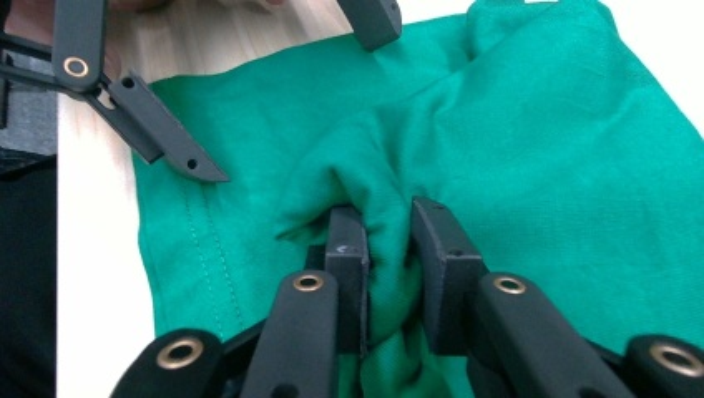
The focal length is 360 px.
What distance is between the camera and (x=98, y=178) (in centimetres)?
13.0

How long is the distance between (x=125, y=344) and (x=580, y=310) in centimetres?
12.4

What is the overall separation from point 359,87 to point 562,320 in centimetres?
12.3

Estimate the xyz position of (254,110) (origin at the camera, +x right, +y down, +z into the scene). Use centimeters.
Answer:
(-3.9, -3.6, 14.7)

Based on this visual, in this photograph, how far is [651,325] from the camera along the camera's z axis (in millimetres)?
88

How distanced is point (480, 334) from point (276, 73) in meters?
0.134

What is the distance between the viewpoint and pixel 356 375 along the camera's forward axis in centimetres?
8.2

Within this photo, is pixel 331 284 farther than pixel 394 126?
No

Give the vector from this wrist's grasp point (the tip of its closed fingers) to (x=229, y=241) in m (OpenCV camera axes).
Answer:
(-0.049, 0.007, 0.006)

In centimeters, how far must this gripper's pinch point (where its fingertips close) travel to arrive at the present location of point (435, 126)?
3.4

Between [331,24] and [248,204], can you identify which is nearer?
[248,204]

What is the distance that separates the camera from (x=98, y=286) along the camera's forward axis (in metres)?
0.111

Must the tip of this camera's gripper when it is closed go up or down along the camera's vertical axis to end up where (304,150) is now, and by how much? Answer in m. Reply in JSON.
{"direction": "up", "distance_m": 0.025}

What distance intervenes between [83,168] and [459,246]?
135mm

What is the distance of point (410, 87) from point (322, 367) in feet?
0.430

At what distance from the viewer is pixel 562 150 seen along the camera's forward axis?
4.27 inches

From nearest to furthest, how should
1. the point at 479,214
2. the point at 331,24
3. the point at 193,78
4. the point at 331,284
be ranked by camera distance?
the point at 331,284, the point at 479,214, the point at 193,78, the point at 331,24

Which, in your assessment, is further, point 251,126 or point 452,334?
point 251,126

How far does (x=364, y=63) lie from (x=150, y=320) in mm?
130

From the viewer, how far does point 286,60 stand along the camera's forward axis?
0.161 m

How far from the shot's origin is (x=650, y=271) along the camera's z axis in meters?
0.093

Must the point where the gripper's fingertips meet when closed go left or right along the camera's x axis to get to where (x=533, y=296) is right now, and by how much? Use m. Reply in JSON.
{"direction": "right", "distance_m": 0.024}

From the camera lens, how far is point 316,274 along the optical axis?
71mm

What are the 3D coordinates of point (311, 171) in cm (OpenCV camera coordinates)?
(-1.1, -0.7, 9.6)

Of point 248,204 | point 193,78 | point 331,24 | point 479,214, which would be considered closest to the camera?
point 479,214

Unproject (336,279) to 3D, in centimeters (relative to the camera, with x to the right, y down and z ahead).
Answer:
(-0.3, 1.6, 7.0)

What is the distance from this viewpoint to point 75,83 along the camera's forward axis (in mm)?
95
